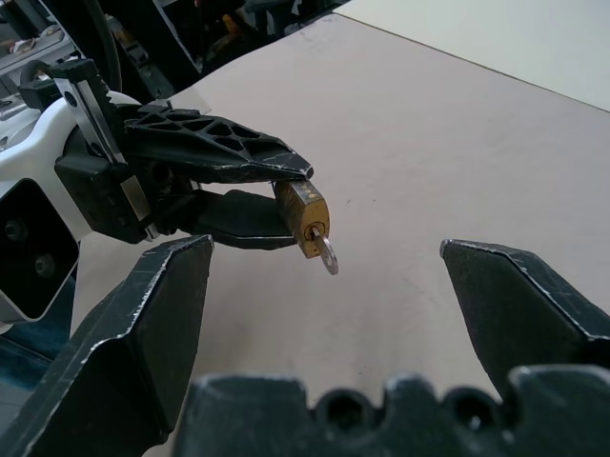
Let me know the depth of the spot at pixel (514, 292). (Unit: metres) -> 0.073 metres
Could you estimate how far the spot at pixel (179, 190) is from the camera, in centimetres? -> 16.1 centimetres
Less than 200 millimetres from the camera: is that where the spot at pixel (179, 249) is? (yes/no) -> Yes
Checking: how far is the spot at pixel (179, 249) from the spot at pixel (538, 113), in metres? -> 0.269 metres
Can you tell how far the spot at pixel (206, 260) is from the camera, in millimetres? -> 104 millimetres
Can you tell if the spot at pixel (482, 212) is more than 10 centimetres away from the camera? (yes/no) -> Yes
